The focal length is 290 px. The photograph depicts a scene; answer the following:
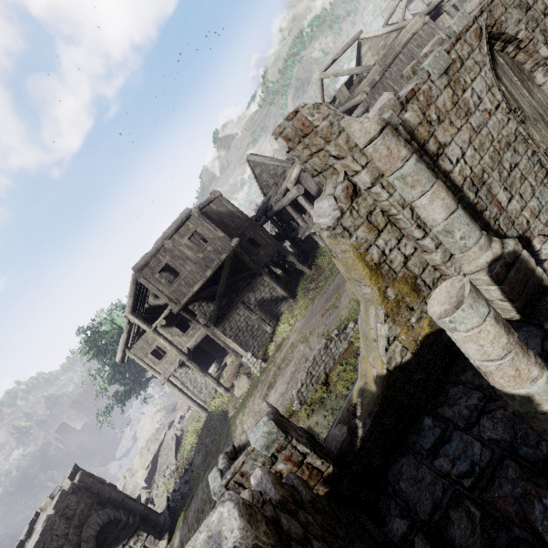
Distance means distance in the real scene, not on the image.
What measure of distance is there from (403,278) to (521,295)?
2.25 metres

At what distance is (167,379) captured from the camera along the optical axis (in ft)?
65.1

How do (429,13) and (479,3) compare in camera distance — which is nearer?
(479,3)

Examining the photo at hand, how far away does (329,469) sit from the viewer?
4.98 meters

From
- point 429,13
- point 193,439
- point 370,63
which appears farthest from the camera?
point 370,63

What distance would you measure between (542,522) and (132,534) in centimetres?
1639

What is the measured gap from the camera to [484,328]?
2.90m

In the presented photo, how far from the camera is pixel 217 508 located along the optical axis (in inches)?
92.3

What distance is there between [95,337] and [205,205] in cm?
1878

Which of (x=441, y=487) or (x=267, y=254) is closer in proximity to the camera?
(x=441, y=487)

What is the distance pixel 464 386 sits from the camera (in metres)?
5.73

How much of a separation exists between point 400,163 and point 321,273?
535 inches

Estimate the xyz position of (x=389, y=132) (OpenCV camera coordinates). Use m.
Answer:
(1.93, -2.37, 4.98)

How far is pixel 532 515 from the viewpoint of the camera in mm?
3870

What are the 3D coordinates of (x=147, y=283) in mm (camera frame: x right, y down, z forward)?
(-6642, 509, 15095)

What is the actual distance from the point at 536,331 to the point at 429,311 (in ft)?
13.2

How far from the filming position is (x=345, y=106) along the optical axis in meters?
18.4

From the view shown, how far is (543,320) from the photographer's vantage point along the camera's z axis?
218 inches

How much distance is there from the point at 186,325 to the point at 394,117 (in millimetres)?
22799

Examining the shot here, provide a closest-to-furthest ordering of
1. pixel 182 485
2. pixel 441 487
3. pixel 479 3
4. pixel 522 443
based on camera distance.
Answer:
pixel 522 443, pixel 441 487, pixel 479 3, pixel 182 485

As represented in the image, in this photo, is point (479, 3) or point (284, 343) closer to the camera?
point (479, 3)

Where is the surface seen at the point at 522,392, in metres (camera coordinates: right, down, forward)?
(2.69, 1.29, 3.19)

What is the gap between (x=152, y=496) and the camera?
21.4 metres
